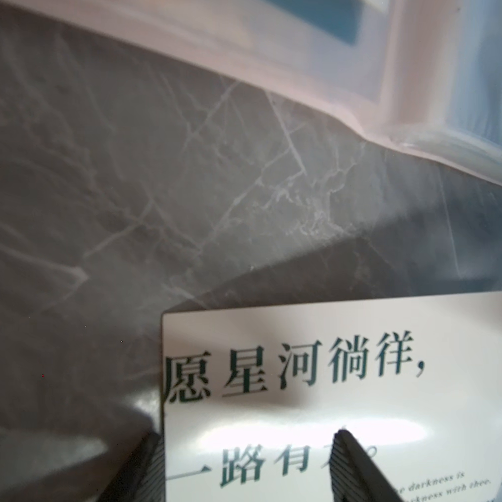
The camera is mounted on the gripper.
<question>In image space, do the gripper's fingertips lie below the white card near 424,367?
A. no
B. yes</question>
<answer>B</answer>
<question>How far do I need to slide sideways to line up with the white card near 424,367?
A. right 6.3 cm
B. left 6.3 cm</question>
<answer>A</answer>
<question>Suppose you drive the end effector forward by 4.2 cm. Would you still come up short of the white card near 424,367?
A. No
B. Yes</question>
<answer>A</answer>
